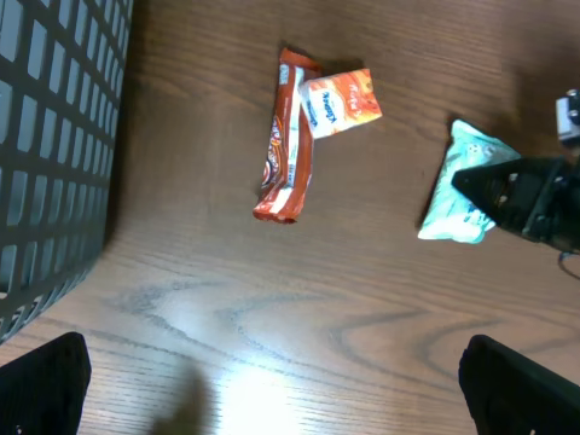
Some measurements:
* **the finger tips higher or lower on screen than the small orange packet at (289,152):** lower
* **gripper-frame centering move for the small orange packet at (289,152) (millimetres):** right 16, down 38
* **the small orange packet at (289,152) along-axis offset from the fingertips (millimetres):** 295
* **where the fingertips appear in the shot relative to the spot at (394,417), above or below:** above
